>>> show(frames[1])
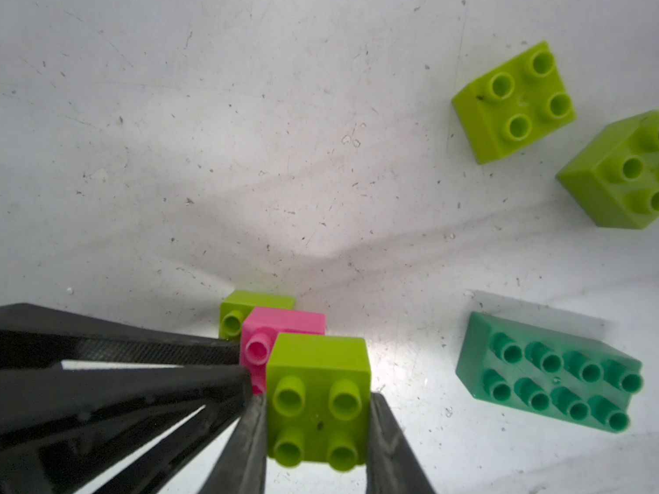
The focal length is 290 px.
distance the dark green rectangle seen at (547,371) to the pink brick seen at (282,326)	11 cm
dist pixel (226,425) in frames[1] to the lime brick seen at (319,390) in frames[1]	4 cm
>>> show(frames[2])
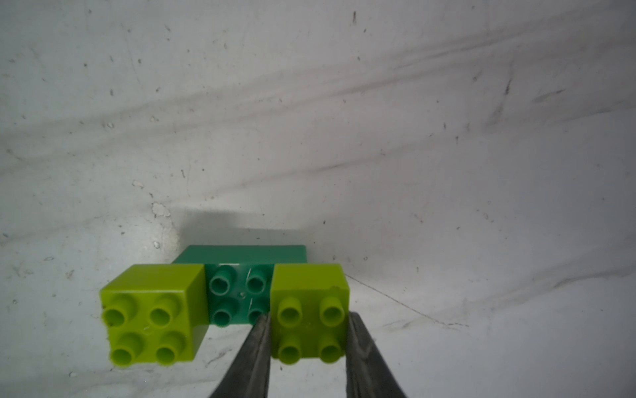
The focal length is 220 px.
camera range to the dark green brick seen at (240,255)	11 cm
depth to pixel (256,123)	11 cm
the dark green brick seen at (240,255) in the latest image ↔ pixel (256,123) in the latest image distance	6 cm
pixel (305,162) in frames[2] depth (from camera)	11 cm
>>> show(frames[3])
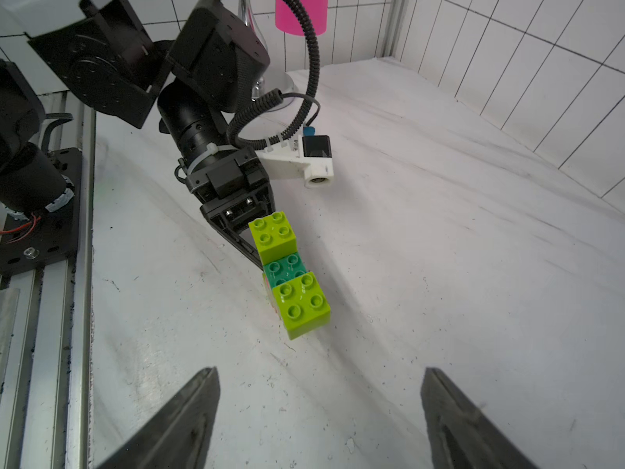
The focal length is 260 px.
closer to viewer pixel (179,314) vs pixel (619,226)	Pixel (179,314)
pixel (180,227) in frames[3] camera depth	35 cm
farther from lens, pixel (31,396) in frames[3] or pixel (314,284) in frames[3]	Pixel (31,396) in frames[3]
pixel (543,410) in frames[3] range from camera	23 cm
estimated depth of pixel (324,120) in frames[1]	14 cm
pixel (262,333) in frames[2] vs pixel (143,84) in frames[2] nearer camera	Pixel (262,333) in frames[2]
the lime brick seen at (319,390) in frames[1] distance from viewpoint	9 cm
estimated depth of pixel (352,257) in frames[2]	13 cm
